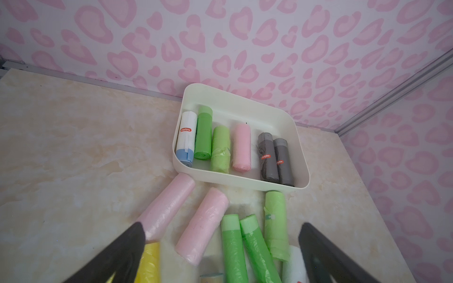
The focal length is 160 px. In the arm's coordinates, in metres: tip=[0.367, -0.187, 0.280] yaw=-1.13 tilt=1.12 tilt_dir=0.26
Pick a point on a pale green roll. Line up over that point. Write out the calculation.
Pale green roll: at (276, 224)
Where the gripper would land: (172, 252)
Offset right in the image ≈ 0.212 m
Offset up in the image ≈ 0.049 m
Image right, in the arm's axes = (cos(yaw), sin(yaw)) = (cos(-1.13), sin(-1.13)) = (0.427, -0.904)
Image up, in the arm's axes = (-sin(yaw), cos(yaw)) = (0.904, 0.427)
Move = offset right × image right + offset up × image up = 0.212 × (0.427, -0.904) + 0.049 × (0.904, 0.427) = (0.135, -0.171) m
New position = tip + move = (0.367, -0.187) + (0.135, -0.171) = (0.502, -0.358) m
Length of the move = √(0.135² + (-0.171)²) = 0.218 m
Lined up before the move (within 0.02 m)? 0.218 ≥ 0.02, so no
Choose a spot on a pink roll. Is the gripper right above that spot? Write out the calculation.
Pink roll: at (205, 221)
Where the gripper would land: (172, 252)
Offset right in the image ≈ 0.049 m
Offset up in the image ≈ 0.046 m
Image right, in the arm's axes = (cos(yaw), sin(yaw)) = (cos(-1.13), sin(-1.13)) = (0.427, -0.904)
Image up, in the arm's axes = (-sin(yaw), cos(yaw)) = (0.904, 0.427)
Move = offset right × image right + offset up × image up = 0.049 × (0.427, -0.904) + 0.046 × (0.904, 0.427) = (0.063, -0.025) m
New position = tip + move = (0.367, -0.187) + (0.063, -0.025) = (0.430, -0.212) m
Length of the move = √(0.063² + (-0.025)²) = 0.068 m
Lined up (within 0.02 m)? 0.068 ≥ 0.02, so no
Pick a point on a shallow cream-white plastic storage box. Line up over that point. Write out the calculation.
Shallow cream-white plastic storage box: at (235, 109)
Where the gripper would land: (172, 252)
Offset right in the image ≈ 0.133 m
Offset up in the image ≈ 0.366 m
Image right, in the arm's axes = (cos(yaw), sin(yaw)) = (cos(-1.13), sin(-1.13)) = (0.427, -0.904)
Image up, in the arm's axes = (-sin(yaw), cos(yaw)) = (0.904, 0.427)
Move = offset right × image right + offset up × image up = 0.133 × (0.427, -0.904) + 0.366 × (0.904, 0.427) = (0.388, 0.036) m
New position = tip + move = (0.367, -0.187) + (0.388, 0.036) = (0.755, -0.151) m
Length of the move = √(0.388² + 0.036²) = 0.390 m
Lined up before the move (within 0.02 m)? 0.390 ≥ 0.02, so no
